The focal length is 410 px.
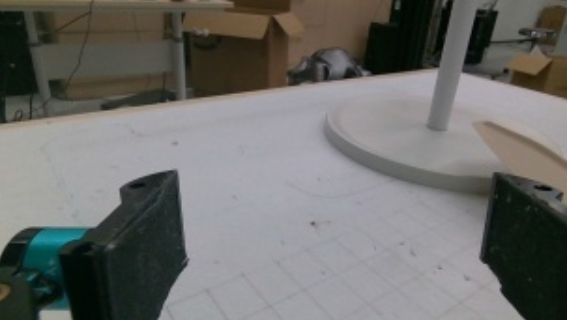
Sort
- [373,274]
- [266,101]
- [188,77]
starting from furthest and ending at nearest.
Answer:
[188,77]
[266,101]
[373,274]

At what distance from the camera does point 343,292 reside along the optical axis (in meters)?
0.188

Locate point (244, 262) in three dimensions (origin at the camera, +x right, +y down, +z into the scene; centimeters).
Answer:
(-2.0, 5.2, 20.3)

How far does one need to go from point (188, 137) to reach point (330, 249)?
180 mm

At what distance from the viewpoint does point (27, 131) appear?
0.333 meters

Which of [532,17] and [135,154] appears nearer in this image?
[135,154]

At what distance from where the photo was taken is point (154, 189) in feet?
0.293

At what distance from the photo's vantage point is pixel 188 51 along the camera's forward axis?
7.581 feet

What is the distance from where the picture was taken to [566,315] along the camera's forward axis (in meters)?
0.073

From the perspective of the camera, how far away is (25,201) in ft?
0.793

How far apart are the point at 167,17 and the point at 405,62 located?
1.107m

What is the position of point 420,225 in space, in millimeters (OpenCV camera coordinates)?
(83, 40, 244)

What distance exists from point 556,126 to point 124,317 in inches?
19.72

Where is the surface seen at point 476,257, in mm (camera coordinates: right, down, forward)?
(106, 53, 218)

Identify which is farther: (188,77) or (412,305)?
(188,77)

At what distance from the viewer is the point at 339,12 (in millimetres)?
2943

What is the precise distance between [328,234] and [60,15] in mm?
1914

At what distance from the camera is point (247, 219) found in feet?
0.784

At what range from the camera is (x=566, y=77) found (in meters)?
2.540

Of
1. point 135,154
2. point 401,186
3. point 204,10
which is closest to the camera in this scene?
point 401,186

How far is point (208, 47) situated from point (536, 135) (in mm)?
2060

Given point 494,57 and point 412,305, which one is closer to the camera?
point 412,305

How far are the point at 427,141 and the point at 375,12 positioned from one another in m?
3.082
